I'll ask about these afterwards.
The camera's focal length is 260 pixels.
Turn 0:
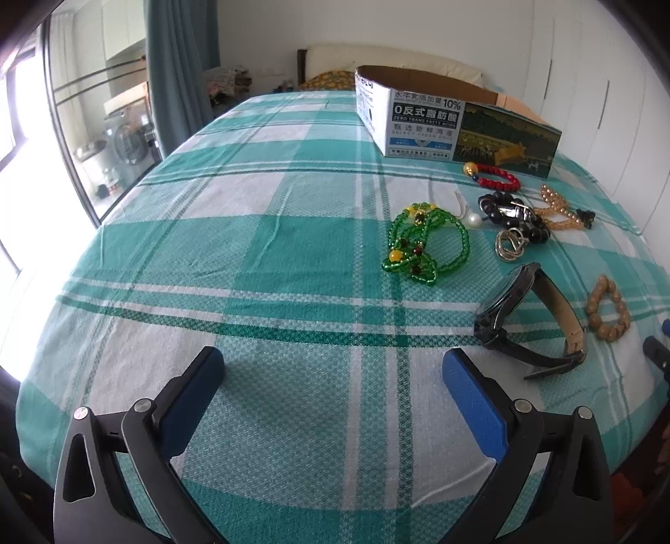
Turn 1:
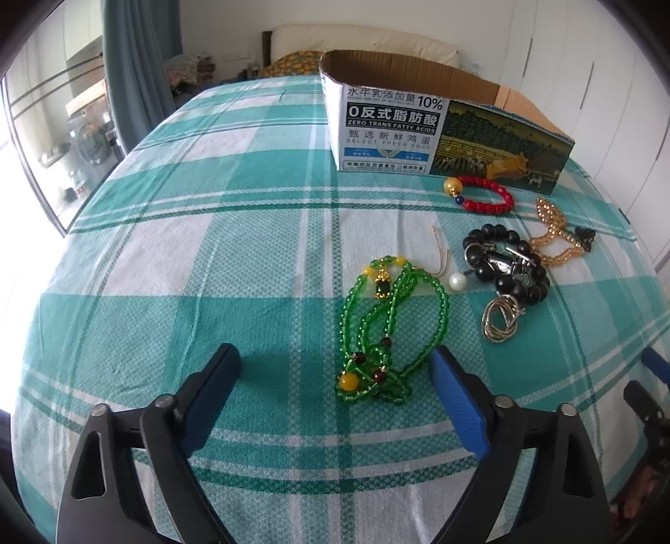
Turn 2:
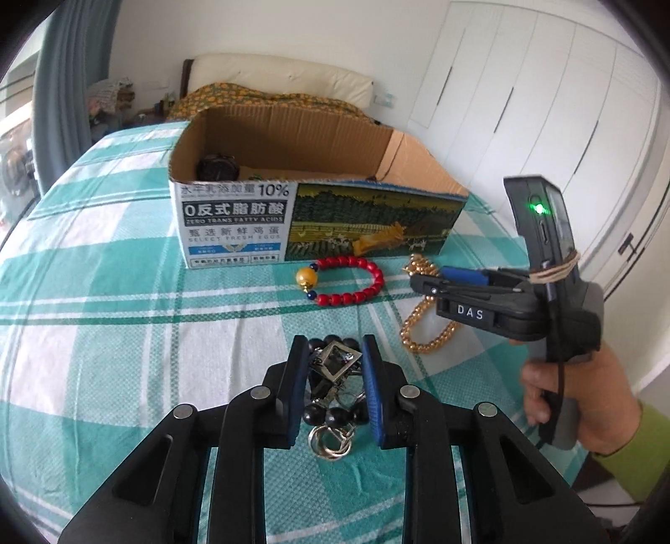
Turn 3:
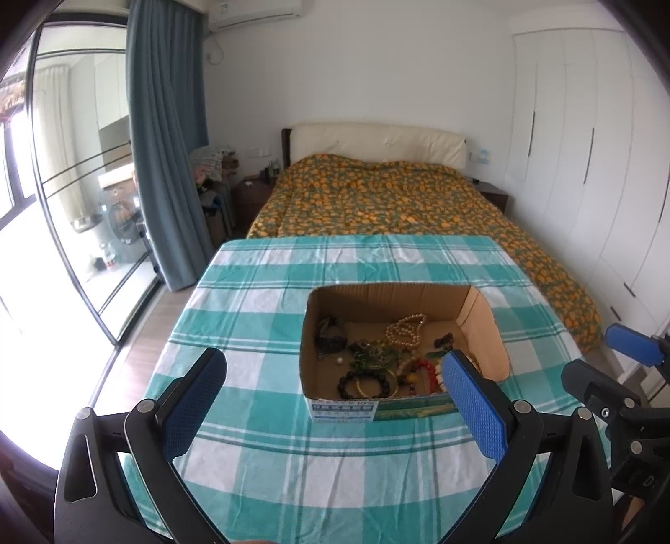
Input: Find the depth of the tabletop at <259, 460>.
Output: Close to 28 cm.
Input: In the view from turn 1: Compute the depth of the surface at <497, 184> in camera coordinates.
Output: That's 21 cm.
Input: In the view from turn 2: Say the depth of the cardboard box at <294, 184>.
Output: 17 cm.
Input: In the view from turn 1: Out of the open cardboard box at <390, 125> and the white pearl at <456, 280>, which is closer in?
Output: The white pearl is closer.
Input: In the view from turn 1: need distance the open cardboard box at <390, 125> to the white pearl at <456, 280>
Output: It comes to 13 cm.
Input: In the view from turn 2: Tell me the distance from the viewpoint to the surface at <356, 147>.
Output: Approximately 36 cm.
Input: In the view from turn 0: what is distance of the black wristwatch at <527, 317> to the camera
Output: Roughly 13 cm from the viewpoint.
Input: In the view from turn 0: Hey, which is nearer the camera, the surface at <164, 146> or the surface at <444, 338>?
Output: Looks like the surface at <444, 338>.
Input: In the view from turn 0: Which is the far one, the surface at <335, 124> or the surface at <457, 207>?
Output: The surface at <335, 124>.
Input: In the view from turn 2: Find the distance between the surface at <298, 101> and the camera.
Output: 176 cm or so.
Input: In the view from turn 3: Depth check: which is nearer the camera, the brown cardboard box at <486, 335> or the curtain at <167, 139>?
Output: The brown cardboard box is closer.
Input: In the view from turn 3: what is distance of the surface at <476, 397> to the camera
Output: Around 8 cm.
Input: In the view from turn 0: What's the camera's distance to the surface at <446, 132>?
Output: The depth is 24 cm.
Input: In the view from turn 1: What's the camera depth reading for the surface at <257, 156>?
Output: About 23 cm from the camera.
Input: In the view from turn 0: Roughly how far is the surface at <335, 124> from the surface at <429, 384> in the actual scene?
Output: Roughly 38 cm in a straight line.
